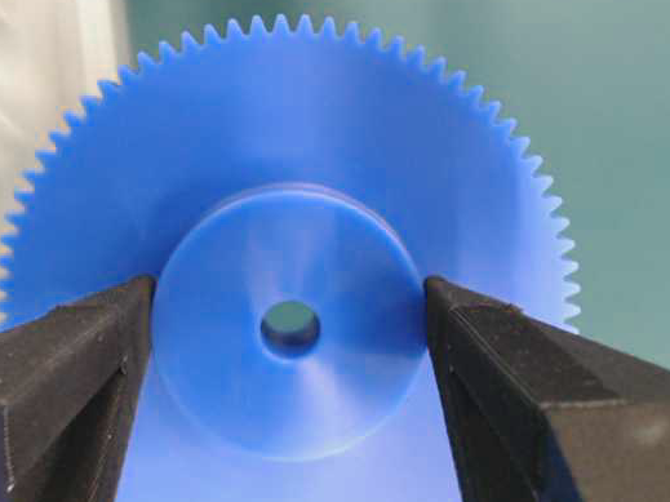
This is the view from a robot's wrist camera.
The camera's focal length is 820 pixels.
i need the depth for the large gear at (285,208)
roughly 16.1 cm

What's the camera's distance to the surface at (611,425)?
roughly 9.4 cm

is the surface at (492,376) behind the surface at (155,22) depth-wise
no

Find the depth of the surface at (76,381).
roughly 12.3 cm

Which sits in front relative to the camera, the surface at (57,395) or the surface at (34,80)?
the surface at (57,395)

